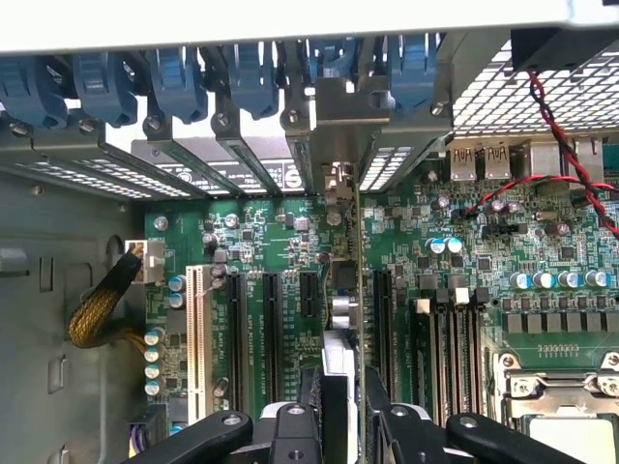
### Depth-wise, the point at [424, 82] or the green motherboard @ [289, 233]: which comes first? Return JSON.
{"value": "point at [424, 82]"}

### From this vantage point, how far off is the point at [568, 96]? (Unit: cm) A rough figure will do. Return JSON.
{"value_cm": 14}

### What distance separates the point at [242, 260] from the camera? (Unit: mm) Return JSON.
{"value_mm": 219}

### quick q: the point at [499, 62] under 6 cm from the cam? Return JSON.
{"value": false}

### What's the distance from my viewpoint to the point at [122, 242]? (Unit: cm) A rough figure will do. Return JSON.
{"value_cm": 21}

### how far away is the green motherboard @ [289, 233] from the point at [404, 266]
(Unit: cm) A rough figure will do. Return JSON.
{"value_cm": 7}

